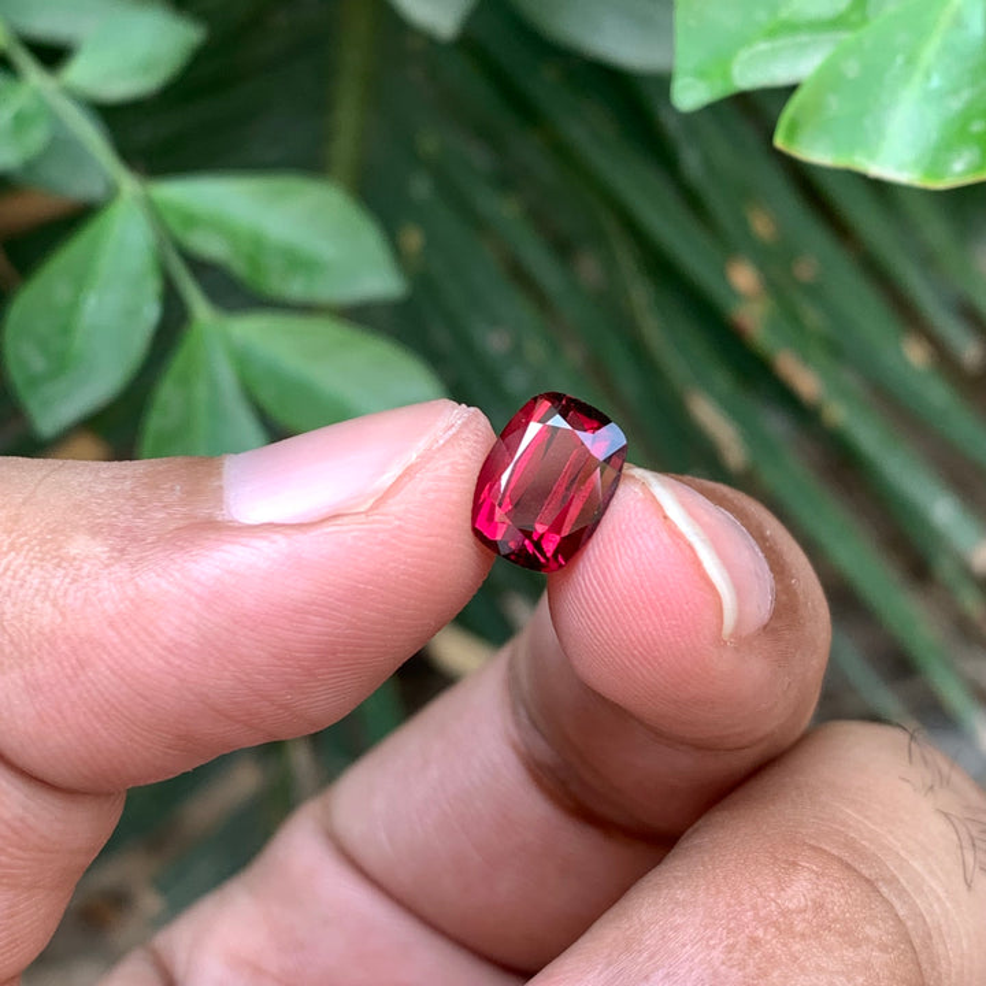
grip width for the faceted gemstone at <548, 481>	0.008 m
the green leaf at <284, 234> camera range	0.106 m
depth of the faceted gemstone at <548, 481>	0.090 m
